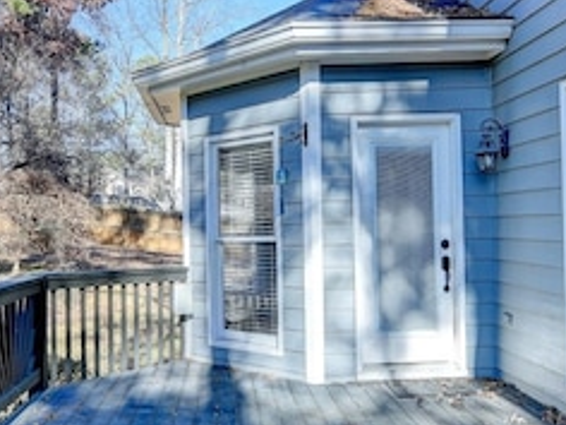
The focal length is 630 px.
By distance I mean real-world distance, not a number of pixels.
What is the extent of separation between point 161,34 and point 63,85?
4.96 meters

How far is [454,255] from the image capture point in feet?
14.9

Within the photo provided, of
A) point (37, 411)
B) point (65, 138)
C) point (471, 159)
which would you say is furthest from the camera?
point (65, 138)

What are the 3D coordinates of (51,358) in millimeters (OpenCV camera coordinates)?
(-1879, 1181, 4943)

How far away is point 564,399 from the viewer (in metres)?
3.80

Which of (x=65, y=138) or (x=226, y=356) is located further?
(x=65, y=138)

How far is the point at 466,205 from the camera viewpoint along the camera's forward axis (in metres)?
4.57

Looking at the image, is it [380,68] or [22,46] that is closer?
[380,68]

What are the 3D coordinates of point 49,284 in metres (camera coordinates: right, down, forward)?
(-1.70, 0.52, 4.44)

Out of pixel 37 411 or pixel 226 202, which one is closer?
pixel 37 411

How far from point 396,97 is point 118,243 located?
11.4m

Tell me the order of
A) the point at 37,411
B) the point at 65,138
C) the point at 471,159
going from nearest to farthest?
the point at 37,411 → the point at 471,159 → the point at 65,138

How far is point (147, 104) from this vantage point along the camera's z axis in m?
6.32

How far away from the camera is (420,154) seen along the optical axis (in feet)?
15.1

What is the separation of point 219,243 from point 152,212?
1026 cm

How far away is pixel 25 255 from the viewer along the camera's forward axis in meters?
9.31

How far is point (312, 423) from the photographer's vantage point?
12.0 feet

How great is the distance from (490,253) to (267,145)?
1777 mm

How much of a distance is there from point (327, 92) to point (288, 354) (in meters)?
1.89

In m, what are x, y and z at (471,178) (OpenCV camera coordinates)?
(1.31, -0.23, 4.59)

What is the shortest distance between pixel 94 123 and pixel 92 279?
27.3ft

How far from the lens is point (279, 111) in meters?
4.68

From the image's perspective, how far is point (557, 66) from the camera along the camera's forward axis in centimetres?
384
